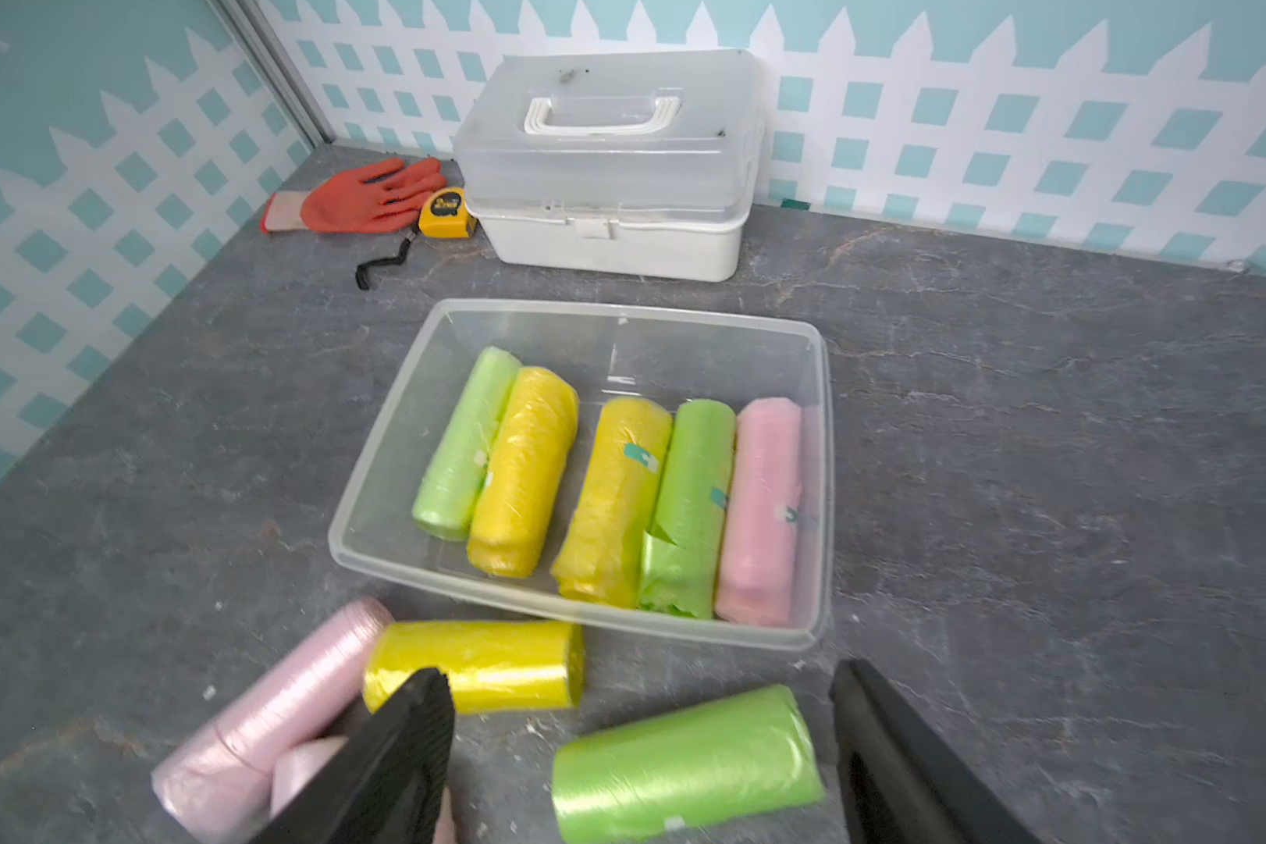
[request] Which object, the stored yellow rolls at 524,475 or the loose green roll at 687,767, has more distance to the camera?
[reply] the stored yellow rolls
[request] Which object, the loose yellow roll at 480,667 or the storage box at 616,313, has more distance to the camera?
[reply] the storage box
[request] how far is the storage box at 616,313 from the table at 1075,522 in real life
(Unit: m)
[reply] ~0.349 m
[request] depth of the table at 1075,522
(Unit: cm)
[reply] ~36.2 cm
